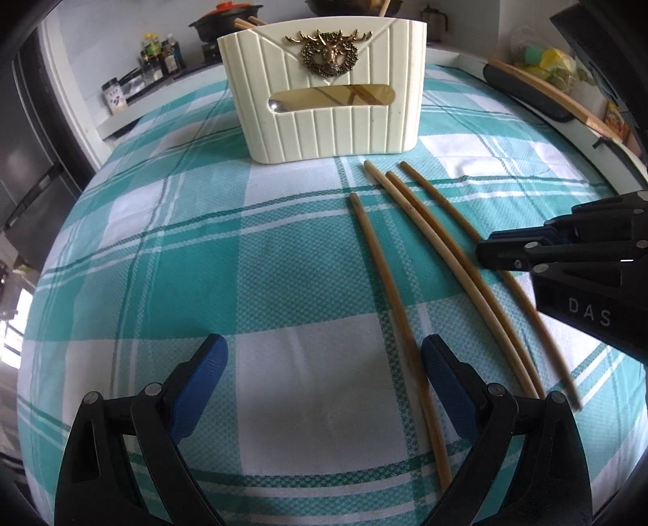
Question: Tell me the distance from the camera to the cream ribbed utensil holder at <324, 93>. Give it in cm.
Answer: 16.0

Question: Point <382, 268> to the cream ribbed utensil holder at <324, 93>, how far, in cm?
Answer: 14.0

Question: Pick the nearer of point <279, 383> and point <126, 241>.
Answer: point <279, 383>

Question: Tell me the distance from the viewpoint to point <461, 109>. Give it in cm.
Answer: 26.9

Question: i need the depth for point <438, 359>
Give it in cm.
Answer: 9.1

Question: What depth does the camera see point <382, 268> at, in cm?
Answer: 13.8

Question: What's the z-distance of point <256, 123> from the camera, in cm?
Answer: 17.4

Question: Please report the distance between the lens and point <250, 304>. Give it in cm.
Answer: 13.5

